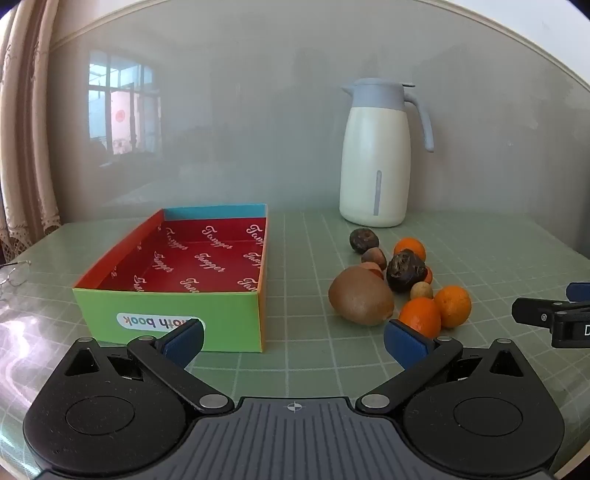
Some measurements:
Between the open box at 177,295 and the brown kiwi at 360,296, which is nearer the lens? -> The open box, by the look of it.
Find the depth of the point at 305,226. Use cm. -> 48.6 cm from the camera.
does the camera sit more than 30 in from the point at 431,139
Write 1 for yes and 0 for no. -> 0
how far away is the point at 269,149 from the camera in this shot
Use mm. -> About 540 mm.
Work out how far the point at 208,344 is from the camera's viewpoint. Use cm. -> About 20.5 cm.
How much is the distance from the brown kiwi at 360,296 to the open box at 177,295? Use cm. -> The distance is about 14.6 cm.
